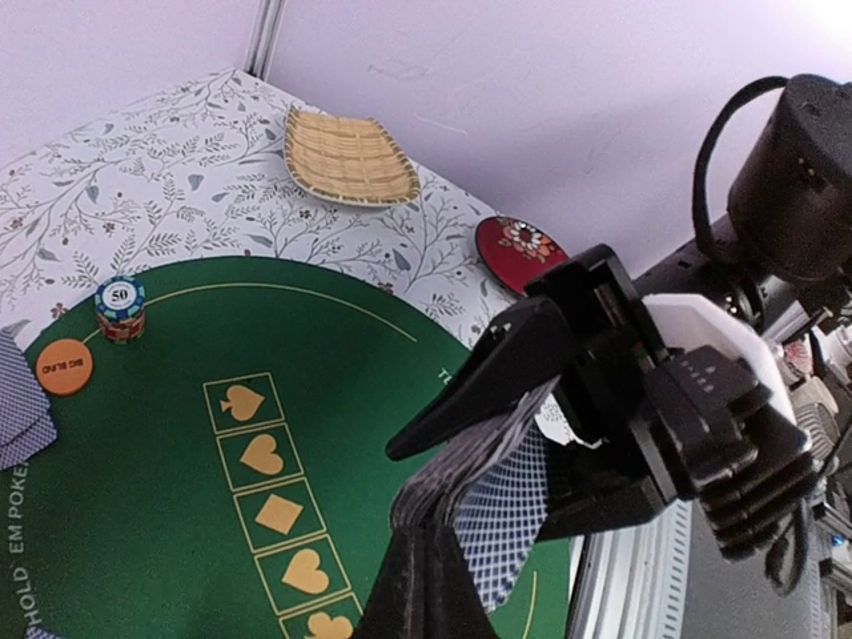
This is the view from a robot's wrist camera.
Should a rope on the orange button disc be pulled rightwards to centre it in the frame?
Yes

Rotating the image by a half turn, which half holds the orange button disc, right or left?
Right

